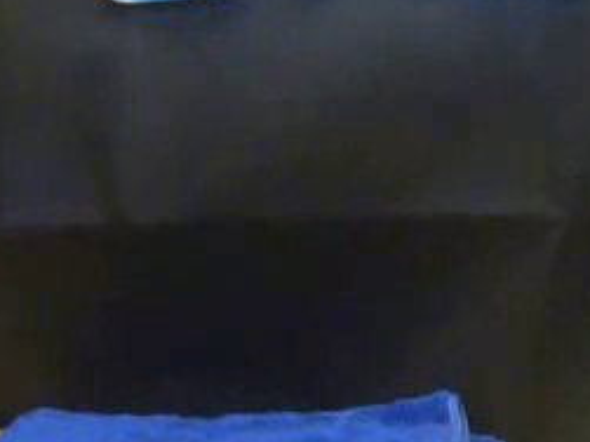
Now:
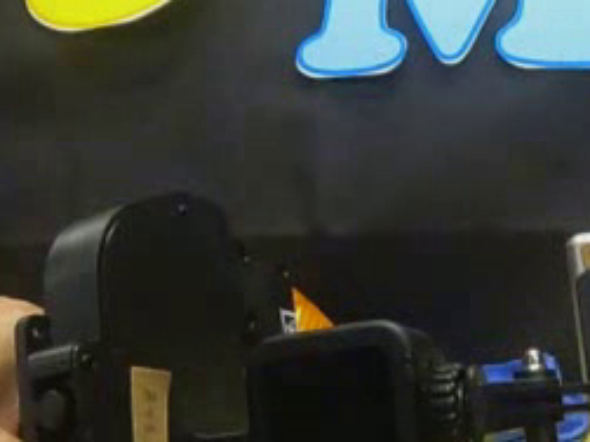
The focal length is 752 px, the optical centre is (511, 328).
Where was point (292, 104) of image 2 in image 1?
[94, 43]
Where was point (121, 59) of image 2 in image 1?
out of view
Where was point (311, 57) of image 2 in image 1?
out of view
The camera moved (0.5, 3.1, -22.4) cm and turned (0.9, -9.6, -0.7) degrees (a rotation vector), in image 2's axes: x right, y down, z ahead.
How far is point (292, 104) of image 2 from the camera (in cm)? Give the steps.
In image 1: (94, 43)
Lens distortion: too large to triangulate
Depth ≈ 71.1 cm
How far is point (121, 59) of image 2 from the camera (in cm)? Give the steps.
In image 1: out of view, so can't triangulate
Depth ≈ 70.5 cm
